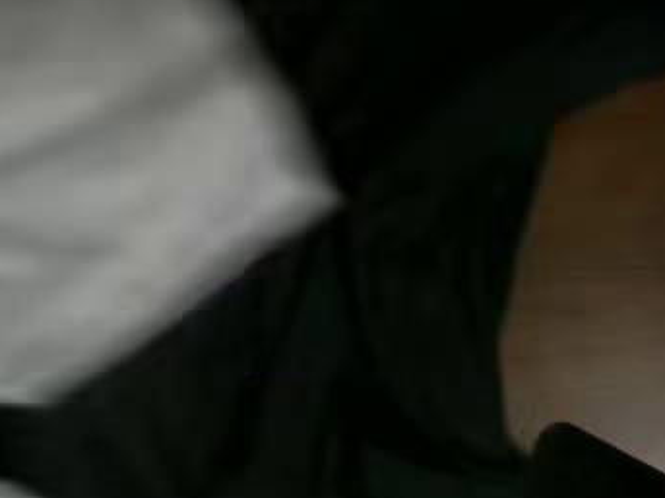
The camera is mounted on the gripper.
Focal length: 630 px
viewer distance to the dark garment at (402,264): 0.285 m.
pixel (280,132) z-depth: 0.284 m.
the dark garment at (402,264) / pixel (334,233) distance: 0.033 m.
pixel (245,382) observed depth: 0.295 m.
dist pixel (49,227) to pixel (512,407): 0.229 m.
pixel (512,407) depth value: 0.285 m.
sensor-to-pixel (49,227) distance: 0.295 m.
